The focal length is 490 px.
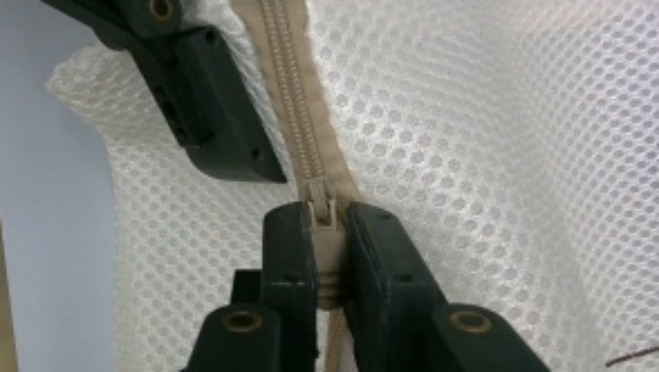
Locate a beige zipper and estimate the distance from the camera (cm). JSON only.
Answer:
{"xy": [288, 68], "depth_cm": 11.8}

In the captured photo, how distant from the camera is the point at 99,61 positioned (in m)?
0.139

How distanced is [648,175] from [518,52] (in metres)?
0.061

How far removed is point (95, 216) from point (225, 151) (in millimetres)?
71

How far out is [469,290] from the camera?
0.324ft

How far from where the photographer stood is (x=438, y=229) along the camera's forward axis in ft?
0.343

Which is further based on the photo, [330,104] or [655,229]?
[655,229]

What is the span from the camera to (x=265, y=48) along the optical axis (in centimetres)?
11.6

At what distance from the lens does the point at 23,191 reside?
0.162 metres

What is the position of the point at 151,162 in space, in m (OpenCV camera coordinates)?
(-0.058, -0.008, 0.155)

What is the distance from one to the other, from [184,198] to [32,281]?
0.203ft

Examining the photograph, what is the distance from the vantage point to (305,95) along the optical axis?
11.6cm

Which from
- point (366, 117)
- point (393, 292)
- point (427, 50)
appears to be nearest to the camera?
point (393, 292)

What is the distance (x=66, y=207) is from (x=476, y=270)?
0.137 metres

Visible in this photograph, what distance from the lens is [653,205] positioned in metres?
0.177

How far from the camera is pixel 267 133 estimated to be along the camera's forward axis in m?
0.109

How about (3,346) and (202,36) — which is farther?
(3,346)

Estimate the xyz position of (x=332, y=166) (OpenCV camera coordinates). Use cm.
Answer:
(0.0, -0.4, 10.3)
